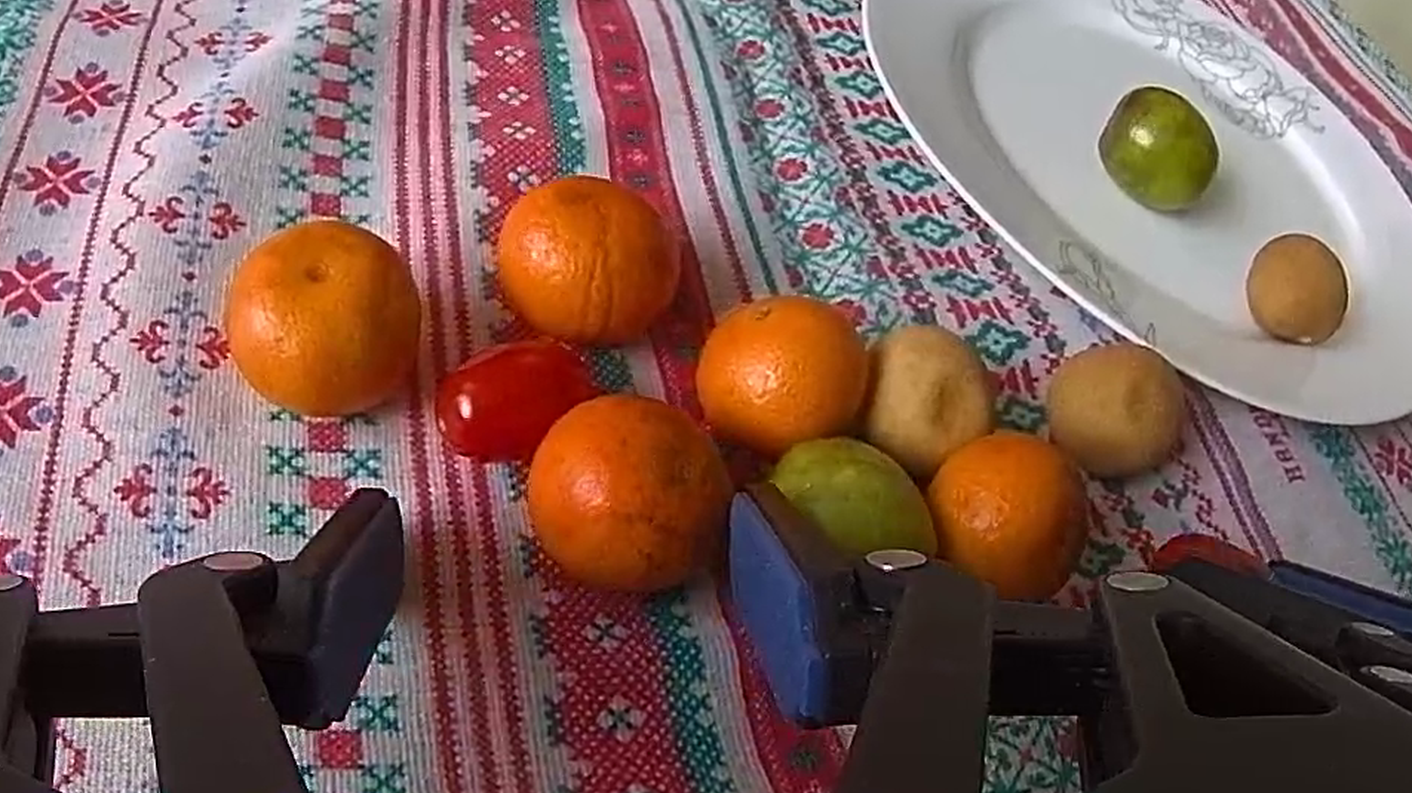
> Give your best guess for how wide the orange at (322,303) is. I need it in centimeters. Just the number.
3.2
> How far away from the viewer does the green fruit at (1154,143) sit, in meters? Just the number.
0.263
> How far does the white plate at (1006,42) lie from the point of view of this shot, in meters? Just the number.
0.313
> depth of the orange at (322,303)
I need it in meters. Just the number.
0.172
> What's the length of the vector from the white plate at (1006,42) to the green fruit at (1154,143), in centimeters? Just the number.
6.5
